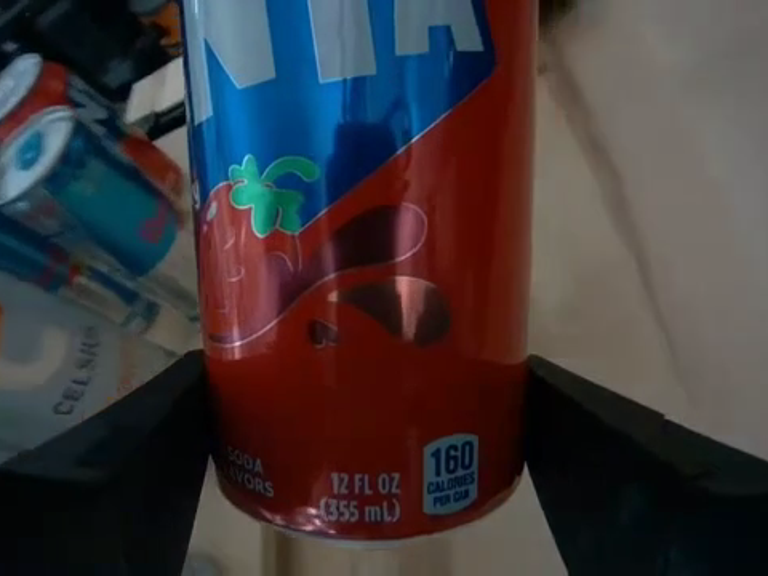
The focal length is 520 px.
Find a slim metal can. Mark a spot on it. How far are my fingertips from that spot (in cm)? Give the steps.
Where the fingertips would meet: pixel (376, 384), depth: about 11.0 cm
Slim metal can: pixel (63, 183), depth: about 21.1 cm
Ahead = object depth - fingertip depth = 21.1 - 11.0 = 10.1 cm
Right of the fingertips: about -11.9 cm
Down from the fingertips: about -6.4 cm
Distance = sqrt(ahead^2 + right^2 + down^2) = sqrt(10.1^2 + (-11.9)^2 + (-6.4)^2) = 16.9 cm
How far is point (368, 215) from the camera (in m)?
0.077
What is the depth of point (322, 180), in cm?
7.6
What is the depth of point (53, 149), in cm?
21.1
